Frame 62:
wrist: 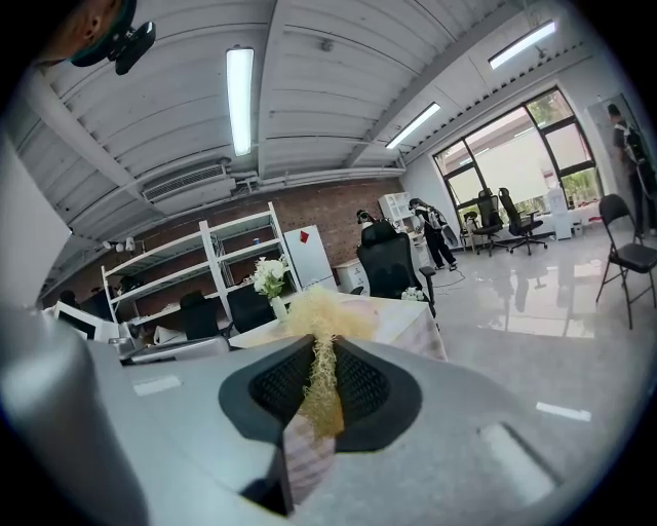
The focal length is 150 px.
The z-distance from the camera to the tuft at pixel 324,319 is 0.1 m.
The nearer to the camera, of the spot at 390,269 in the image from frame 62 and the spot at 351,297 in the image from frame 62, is the spot at 351,297 in the image from frame 62.
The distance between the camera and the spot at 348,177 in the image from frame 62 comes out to 3.2 m.
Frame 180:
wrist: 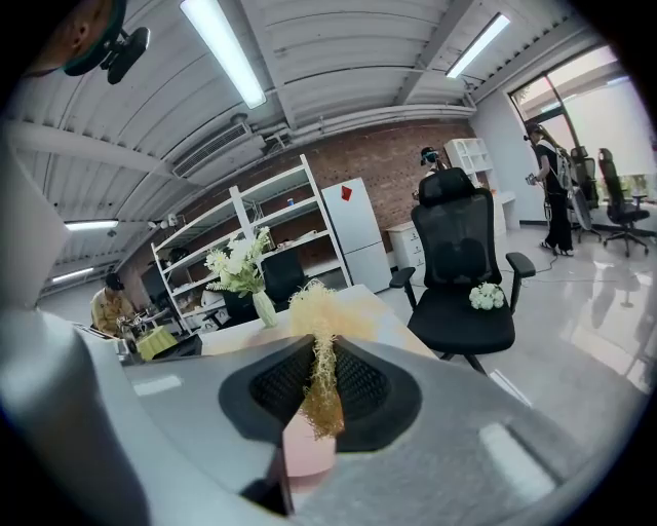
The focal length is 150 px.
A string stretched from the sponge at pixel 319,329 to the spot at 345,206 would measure 1.8 m.
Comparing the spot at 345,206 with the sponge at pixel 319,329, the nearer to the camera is the sponge at pixel 319,329.
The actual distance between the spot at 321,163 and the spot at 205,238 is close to 2.4 m.
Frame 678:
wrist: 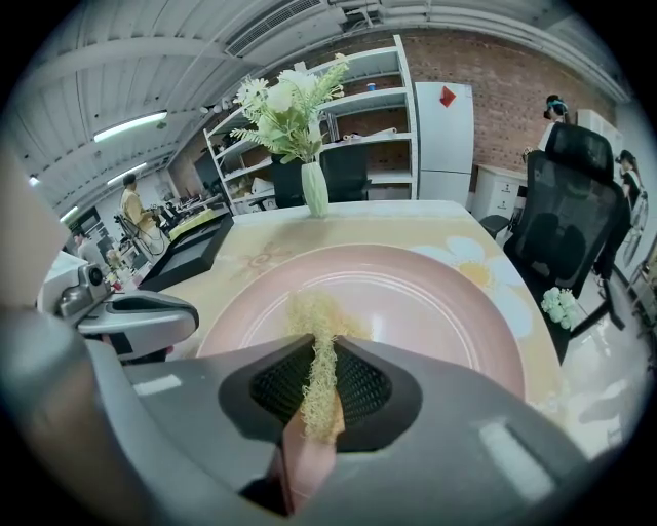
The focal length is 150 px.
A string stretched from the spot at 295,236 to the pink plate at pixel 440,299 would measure 0.3 m.
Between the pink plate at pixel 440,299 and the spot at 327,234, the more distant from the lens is the spot at 327,234.
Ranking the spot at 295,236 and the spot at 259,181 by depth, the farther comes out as the spot at 259,181.
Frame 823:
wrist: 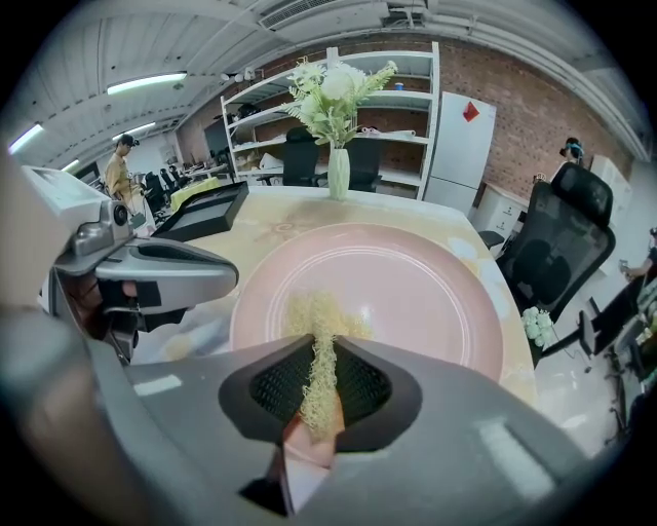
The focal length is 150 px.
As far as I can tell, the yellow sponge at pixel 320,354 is 0.1 m from the camera.
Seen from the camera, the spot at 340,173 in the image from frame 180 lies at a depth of 2.3 m.
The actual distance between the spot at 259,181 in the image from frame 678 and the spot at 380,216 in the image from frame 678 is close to 2.5 m.
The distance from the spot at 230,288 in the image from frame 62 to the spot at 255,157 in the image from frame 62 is 2.1 m.
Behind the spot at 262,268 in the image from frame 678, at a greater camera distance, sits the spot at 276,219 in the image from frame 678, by 0.2 m.
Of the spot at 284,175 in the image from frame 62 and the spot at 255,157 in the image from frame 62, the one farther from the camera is the spot at 284,175 in the image from frame 62.
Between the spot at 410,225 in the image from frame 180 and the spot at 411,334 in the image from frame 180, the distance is 2.1 m.
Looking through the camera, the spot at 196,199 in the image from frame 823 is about 0.5 m away.
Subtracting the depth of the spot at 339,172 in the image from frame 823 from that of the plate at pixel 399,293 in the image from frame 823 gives -0.2 m.
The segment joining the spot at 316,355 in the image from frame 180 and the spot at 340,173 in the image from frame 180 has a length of 2.6 m.
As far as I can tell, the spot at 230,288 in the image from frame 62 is 1.8 m from the camera.
